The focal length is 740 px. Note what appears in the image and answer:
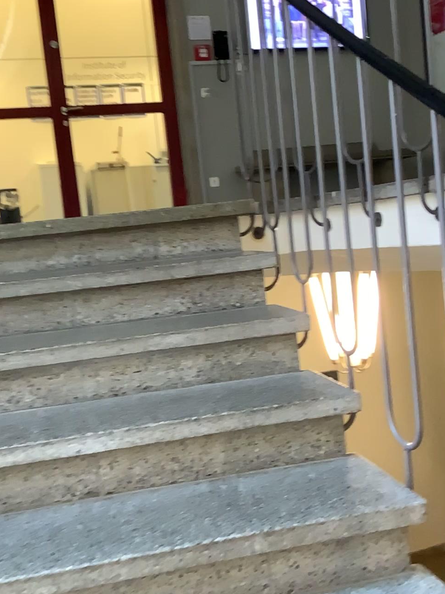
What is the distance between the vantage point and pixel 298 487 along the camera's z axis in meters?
1.65

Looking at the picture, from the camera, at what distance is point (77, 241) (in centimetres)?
252

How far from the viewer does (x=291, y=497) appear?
5.26ft

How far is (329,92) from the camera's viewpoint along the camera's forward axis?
2.23 metres

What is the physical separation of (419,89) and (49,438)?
3.73 ft

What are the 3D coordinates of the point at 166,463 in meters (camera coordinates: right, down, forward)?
(-0.13, 0.39, 1.74)

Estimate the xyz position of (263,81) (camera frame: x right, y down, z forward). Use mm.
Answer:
(134, -702, 2417)

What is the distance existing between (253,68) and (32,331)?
1121 mm

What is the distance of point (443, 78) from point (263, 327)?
2.82 ft

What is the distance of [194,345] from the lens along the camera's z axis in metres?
2.02

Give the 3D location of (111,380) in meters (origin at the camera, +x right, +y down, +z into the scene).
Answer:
(-0.30, 0.22, 1.99)

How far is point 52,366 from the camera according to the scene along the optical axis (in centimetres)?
196

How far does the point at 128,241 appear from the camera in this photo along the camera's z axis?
2551mm

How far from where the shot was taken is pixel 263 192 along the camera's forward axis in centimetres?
256

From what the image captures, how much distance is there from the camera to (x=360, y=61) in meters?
1.68

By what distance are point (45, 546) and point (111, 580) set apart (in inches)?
5.9

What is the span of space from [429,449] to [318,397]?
0.36m
